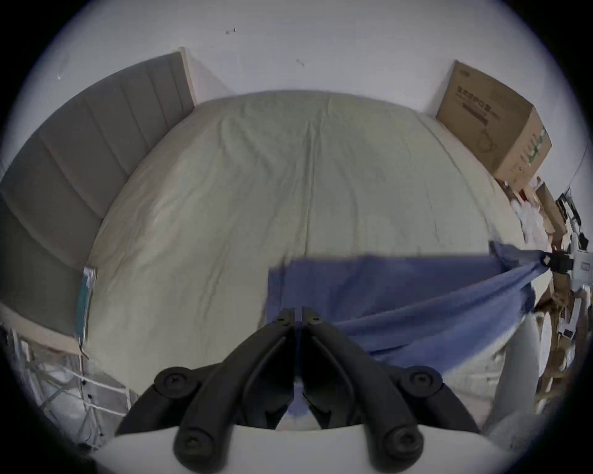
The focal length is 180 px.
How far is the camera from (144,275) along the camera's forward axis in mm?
209

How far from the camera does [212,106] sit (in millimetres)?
582

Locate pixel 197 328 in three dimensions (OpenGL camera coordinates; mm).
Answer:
(-126, -115, -181)

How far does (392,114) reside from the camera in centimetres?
57.0

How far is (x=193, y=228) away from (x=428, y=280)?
37.9 cm

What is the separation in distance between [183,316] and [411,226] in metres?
0.379

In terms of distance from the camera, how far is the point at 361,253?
240 mm

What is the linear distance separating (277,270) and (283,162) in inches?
8.91

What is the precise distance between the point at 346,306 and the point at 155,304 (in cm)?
26.8

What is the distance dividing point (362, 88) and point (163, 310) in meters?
1.197

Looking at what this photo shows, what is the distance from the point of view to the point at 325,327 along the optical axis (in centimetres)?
8.2

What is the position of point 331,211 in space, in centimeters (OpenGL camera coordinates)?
(5.6, 4.2, -27.6)

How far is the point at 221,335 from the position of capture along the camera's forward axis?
0.179 m

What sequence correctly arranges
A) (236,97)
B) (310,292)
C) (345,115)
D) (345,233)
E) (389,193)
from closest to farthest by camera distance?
1. (310,292)
2. (345,233)
3. (389,193)
4. (345,115)
5. (236,97)

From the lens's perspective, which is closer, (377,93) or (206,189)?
(206,189)

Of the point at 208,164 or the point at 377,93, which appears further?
the point at 377,93

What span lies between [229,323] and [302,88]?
1.048 meters

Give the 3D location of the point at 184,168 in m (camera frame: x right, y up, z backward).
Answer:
(-0.265, 0.165, -0.338)

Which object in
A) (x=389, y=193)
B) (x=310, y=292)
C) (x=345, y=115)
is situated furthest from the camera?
(x=345, y=115)

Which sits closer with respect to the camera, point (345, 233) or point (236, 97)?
point (345, 233)

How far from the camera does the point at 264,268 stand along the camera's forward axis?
0.225 metres

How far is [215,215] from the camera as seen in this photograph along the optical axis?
267 mm

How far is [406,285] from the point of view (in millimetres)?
211
